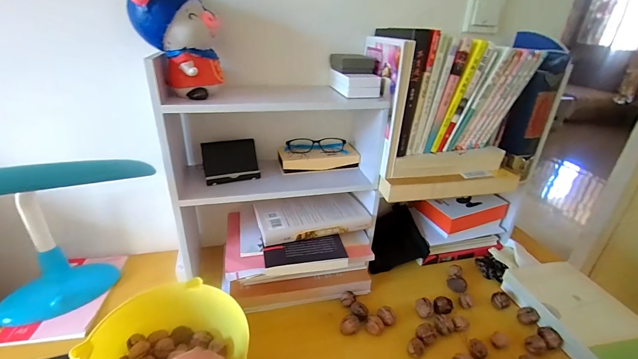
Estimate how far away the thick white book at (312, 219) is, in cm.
64.2
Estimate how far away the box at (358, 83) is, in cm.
58.1
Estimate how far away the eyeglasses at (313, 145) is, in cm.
67.0
